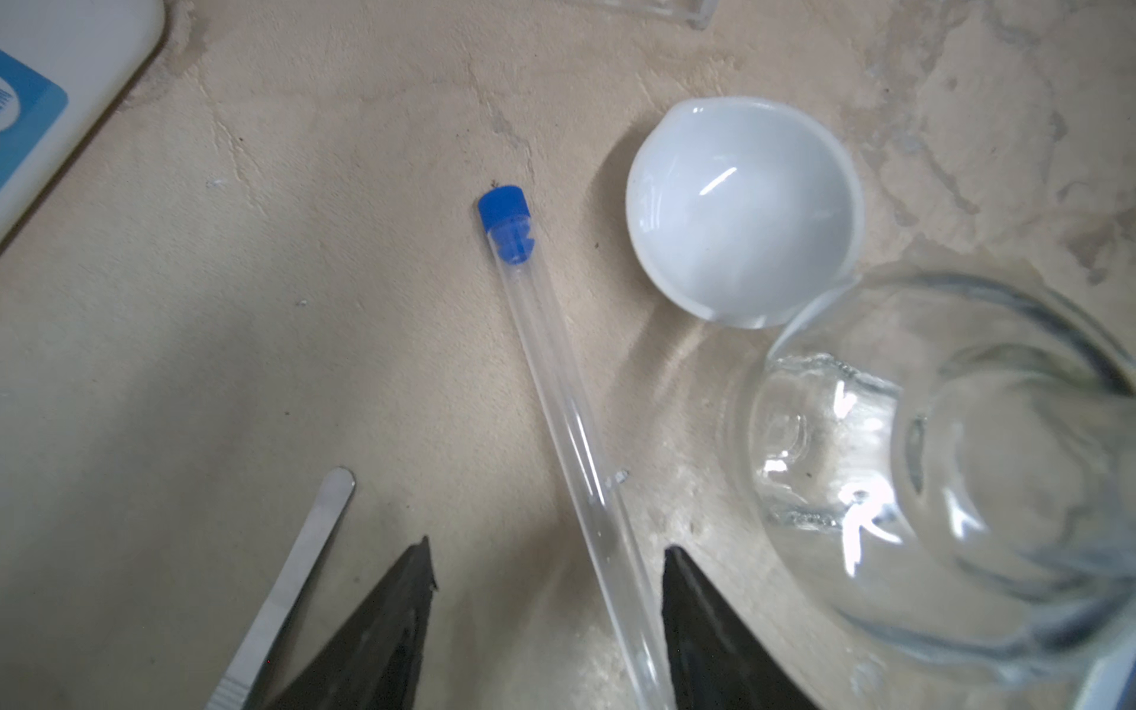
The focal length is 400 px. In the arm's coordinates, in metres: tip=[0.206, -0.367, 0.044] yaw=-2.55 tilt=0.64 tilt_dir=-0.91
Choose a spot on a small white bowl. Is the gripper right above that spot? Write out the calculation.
Small white bowl: at (741, 209)
Spot straight below the gripper: (547, 534)
Error right in the image ~ 0.063 m
Error up in the image ~ 0.094 m
Image right, in the arm's axes = (cos(yaw), sin(yaw)) = (cos(-2.55), sin(-2.55)) = (-0.830, -0.558)
Image up, in the arm's axes = (-sin(yaw), cos(yaw)) = (0.558, -0.830)
Move = error right * image right + error up * image up = 0.063 * (-0.830, -0.558) + 0.094 * (0.558, -0.830) = (0.000, -0.113) m
Target = tip + move = (0.206, -0.367) + (0.000, -0.113) = (0.206, -0.480) m
Distance to move = sqrt(0.000**2 + (-0.113)**2) = 0.113 m
Lined up (within 0.02 m)? 0.113 >= 0.02, so no
